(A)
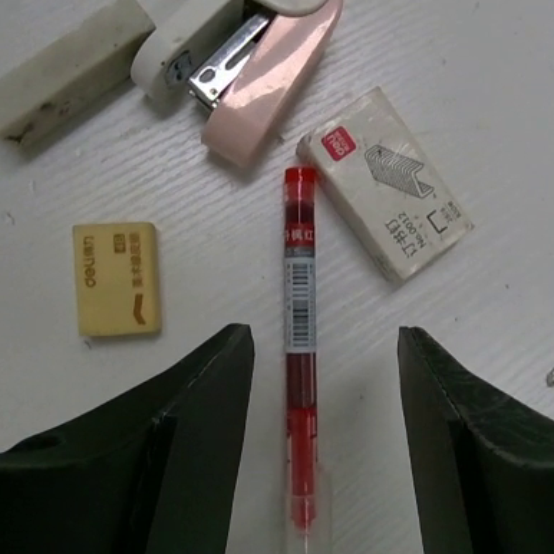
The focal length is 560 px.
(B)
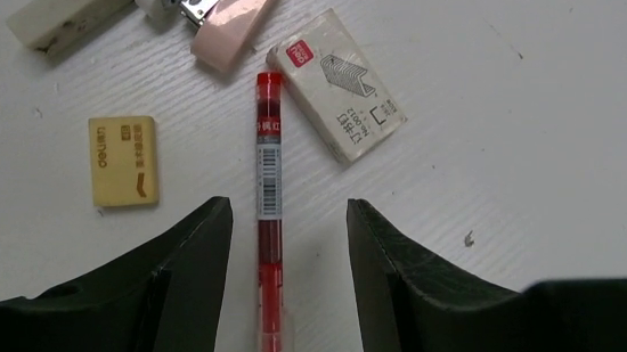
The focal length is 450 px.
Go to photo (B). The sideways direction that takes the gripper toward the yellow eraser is left.
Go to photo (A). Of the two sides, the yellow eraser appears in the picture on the left.
